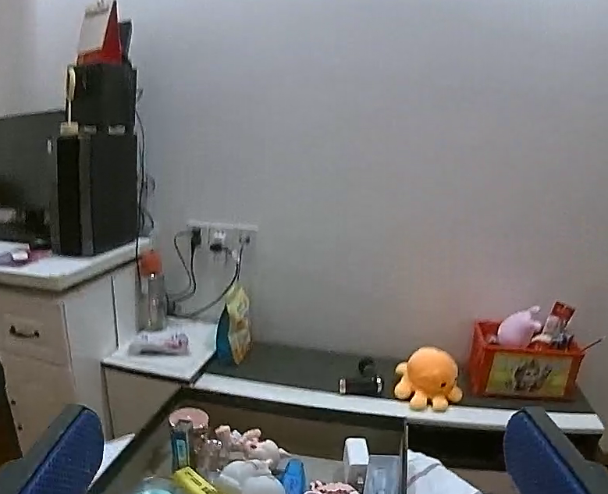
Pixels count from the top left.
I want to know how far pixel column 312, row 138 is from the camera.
Approximately 4.8 feet
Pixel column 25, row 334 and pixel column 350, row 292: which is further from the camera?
Pixel column 350, row 292
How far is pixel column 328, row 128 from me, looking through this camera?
Approximately 4.8 feet
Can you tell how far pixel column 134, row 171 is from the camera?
Approximately 4.9 feet
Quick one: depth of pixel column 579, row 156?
Approximately 4.4 feet
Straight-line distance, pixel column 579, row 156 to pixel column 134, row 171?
Approximately 4.7 feet
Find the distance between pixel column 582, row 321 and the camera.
Approximately 4.6 feet
